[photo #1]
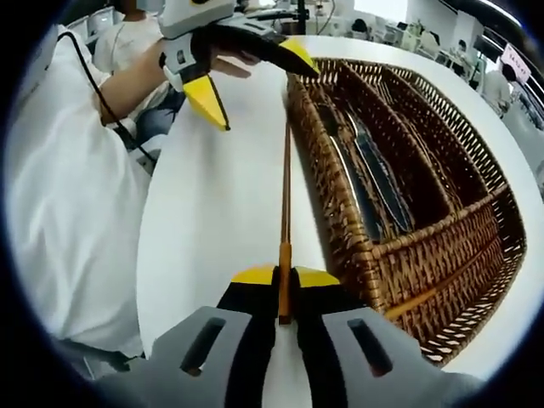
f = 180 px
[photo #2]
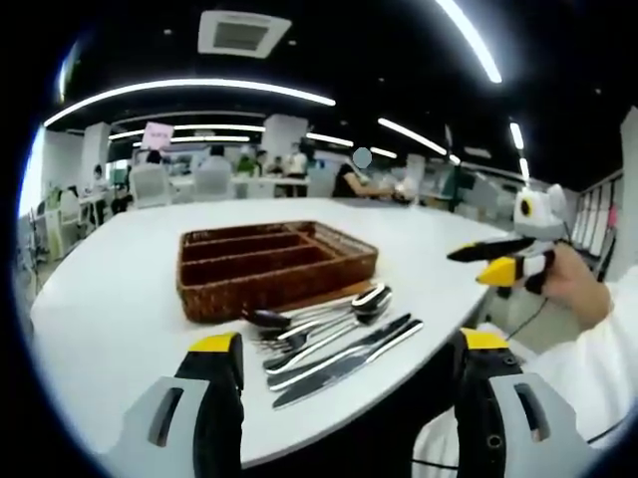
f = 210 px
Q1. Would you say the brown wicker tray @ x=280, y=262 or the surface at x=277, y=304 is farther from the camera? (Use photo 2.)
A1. the brown wicker tray @ x=280, y=262

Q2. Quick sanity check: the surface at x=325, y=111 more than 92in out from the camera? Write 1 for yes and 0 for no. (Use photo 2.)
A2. 1

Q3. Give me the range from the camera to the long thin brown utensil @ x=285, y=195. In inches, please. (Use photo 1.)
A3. 6.1in

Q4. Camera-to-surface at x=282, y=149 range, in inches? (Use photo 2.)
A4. 151.3in

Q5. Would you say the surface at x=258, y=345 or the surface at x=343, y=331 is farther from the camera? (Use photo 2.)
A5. the surface at x=343, y=331

